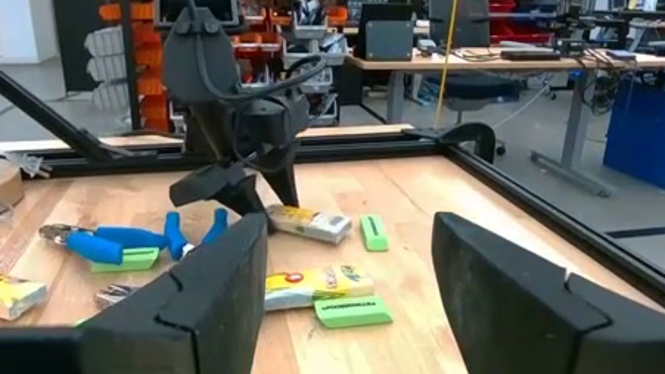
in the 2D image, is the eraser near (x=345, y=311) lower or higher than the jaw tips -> The eraser near (x=345, y=311) is lower in the 2D image.
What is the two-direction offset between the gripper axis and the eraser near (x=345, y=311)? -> The gripper should go 21 mm right and 183 mm down.
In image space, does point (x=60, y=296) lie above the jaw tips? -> No.
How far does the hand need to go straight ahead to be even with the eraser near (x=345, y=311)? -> The eraser near (x=345, y=311) is 198 mm ahead.
